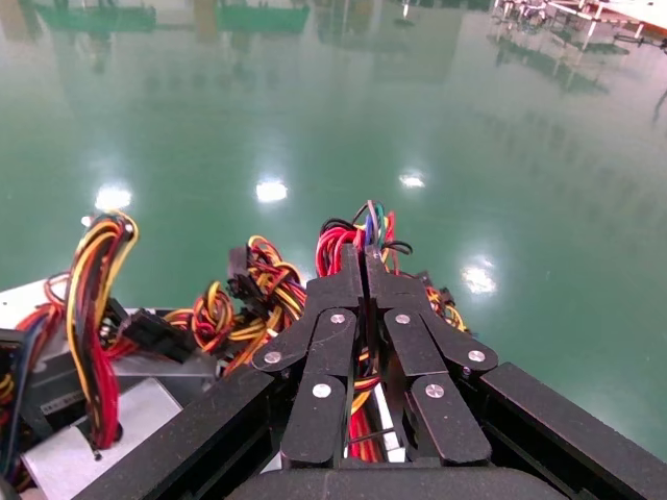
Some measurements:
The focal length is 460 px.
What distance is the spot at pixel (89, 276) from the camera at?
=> about 27.4 centimeters
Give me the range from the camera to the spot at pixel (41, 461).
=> about 24.9 centimeters
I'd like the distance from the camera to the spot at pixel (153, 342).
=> about 31.2 centimeters
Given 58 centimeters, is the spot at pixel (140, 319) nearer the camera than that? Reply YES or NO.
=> YES
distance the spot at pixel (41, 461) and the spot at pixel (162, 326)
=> about 10.3 centimeters
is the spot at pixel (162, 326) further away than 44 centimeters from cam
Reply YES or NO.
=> NO
